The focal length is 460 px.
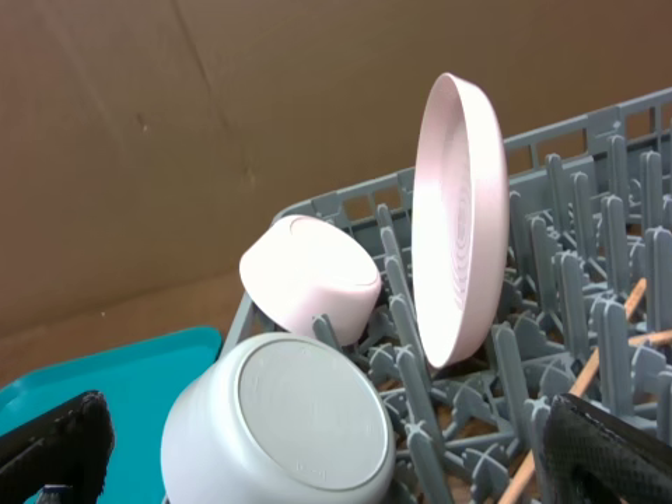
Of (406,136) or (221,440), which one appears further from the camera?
(406,136)

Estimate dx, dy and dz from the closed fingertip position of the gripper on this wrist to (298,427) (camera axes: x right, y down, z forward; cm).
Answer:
(-1.5, 4.5, 11.1)

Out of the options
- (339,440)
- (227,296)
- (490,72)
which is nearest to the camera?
(339,440)

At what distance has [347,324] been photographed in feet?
1.115

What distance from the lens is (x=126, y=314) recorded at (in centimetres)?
64.6

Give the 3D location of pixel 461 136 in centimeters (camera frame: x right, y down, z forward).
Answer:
(8.7, -8.0, 31.7)

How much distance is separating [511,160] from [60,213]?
594mm

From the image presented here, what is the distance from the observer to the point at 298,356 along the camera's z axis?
0.241m

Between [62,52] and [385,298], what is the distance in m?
0.485

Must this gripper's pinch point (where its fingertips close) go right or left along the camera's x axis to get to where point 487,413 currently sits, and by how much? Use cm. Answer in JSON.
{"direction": "right", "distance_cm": 9.7}

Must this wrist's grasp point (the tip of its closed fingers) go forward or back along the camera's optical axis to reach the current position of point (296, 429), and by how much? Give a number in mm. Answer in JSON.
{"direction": "forward", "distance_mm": 110}

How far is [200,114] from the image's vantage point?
0.563 m

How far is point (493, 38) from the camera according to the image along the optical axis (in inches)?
20.31

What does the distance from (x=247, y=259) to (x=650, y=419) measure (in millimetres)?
282

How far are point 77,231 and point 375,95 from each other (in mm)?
459

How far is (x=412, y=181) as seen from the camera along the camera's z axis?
47.4 centimetres

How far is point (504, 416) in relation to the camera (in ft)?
0.941

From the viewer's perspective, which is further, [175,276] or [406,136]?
[175,276]

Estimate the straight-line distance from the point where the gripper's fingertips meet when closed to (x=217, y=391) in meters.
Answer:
0.125

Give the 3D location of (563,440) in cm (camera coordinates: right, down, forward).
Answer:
(4.4, 3.7, 8.9)

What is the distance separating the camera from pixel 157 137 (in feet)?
1.895

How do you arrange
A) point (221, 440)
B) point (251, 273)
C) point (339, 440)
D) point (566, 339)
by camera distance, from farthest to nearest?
point (251, 273) → point (566, 339) → point (339, 440) → point (221, 440)

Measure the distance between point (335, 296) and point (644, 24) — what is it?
477mm

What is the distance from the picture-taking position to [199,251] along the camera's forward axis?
65.0 centimetres

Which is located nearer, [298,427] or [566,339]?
[298,427]

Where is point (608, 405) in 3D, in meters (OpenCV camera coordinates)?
(0.155, 0.088, 0.261)

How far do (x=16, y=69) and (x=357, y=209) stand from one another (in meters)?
0.457
